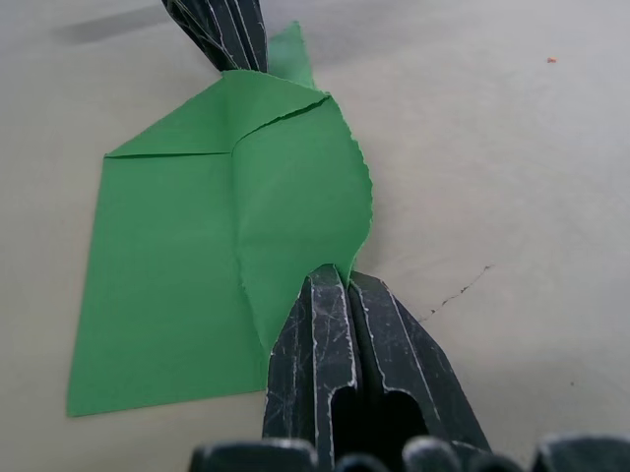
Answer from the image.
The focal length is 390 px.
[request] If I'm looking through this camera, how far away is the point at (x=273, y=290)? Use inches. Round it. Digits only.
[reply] 4
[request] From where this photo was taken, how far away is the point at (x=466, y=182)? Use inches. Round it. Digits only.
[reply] 5
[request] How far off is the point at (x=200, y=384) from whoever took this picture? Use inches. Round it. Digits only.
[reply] 4
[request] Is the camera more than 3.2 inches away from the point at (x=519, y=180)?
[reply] yep
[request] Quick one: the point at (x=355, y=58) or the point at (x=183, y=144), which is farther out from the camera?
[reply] point at (x=355, y=58)
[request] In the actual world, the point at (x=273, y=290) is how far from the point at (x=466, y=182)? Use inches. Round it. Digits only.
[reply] 3
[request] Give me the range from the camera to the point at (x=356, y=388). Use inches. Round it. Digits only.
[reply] 2
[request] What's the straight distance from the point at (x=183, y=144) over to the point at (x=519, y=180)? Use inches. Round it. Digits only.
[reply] 5
